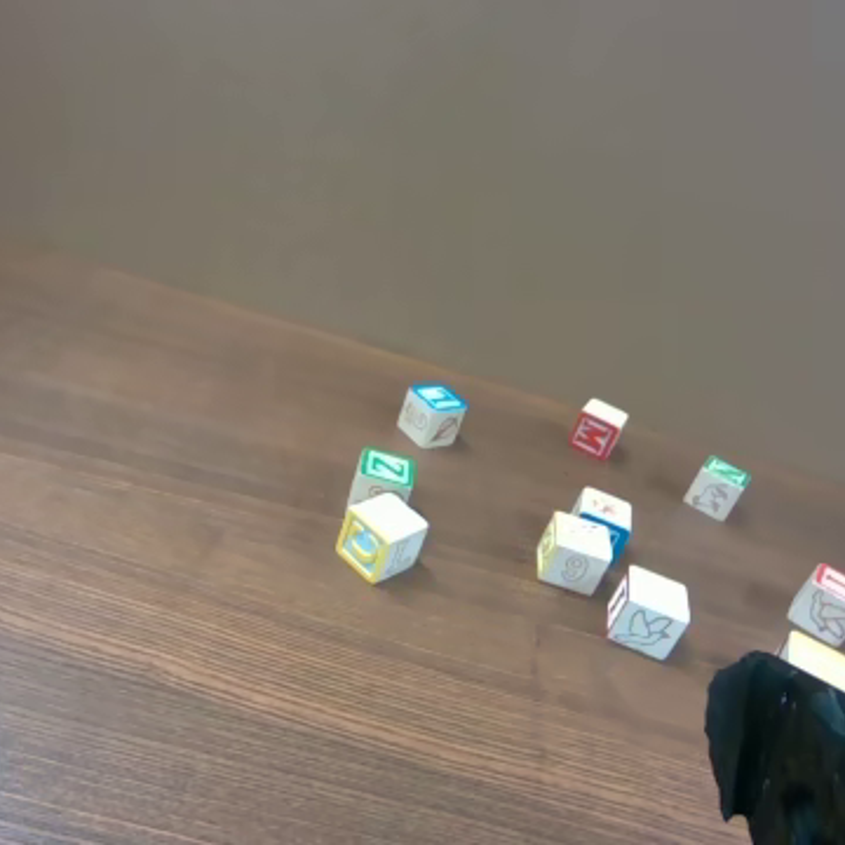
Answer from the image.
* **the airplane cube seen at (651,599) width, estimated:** 36 mm
